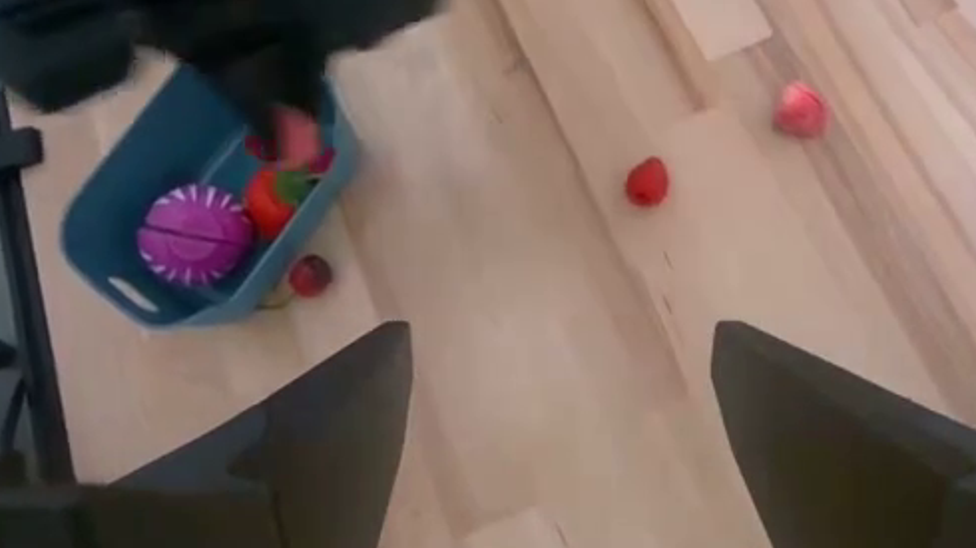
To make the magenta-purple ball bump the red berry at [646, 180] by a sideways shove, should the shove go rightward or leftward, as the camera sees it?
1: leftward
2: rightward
2
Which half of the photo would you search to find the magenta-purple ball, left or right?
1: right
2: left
2
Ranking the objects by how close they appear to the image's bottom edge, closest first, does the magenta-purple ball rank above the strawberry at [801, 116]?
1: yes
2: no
1
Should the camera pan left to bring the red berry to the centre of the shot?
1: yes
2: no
2
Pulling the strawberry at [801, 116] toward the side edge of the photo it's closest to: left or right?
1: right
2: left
1
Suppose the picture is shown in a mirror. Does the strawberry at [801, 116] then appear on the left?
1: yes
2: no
1
